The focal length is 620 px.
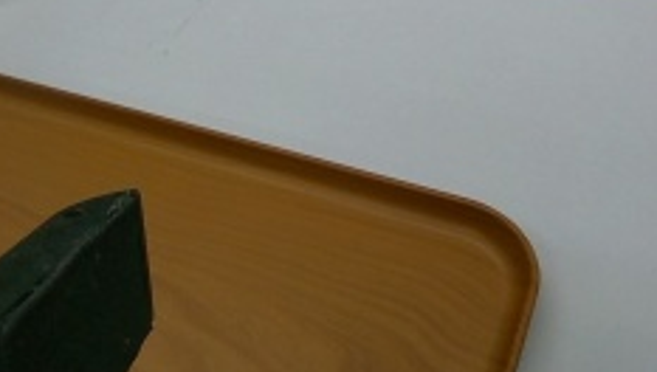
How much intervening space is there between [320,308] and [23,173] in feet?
0.52

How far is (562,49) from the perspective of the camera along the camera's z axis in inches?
12.75

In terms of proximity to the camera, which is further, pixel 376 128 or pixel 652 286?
pixel 376 128

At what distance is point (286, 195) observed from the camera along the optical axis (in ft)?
0.86

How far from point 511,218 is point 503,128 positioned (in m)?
0.06

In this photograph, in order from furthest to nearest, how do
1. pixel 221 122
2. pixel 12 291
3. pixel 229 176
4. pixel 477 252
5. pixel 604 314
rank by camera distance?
pixel 221 122 > pixel 229 176 > pixel 477 252 > pixel 604 314 > pixel 12 291

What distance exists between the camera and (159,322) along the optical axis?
0.22 metres

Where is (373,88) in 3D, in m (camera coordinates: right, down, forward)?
(0.024, -0.050, 0.313)

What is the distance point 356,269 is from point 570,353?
0.08 metres

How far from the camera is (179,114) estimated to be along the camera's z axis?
313 mm

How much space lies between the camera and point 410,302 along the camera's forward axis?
21.9cm

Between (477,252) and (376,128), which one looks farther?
(376,128)

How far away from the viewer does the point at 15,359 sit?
63mm

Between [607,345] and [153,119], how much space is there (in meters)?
0.22

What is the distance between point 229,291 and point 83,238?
15.6cm

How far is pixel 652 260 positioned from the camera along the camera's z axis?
0.731 ft

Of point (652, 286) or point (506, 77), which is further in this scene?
point (506, 77)

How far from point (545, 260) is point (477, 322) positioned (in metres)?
0.04

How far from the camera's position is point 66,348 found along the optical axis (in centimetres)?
7.2

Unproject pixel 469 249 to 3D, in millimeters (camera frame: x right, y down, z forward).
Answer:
(54, 24, 233)

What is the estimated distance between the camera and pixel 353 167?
27.3 cm

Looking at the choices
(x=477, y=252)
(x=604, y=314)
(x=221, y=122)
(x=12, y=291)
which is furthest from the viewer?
(x=221, y=122)

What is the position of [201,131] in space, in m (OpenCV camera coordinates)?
(-0.057, -0.025, 0.284)
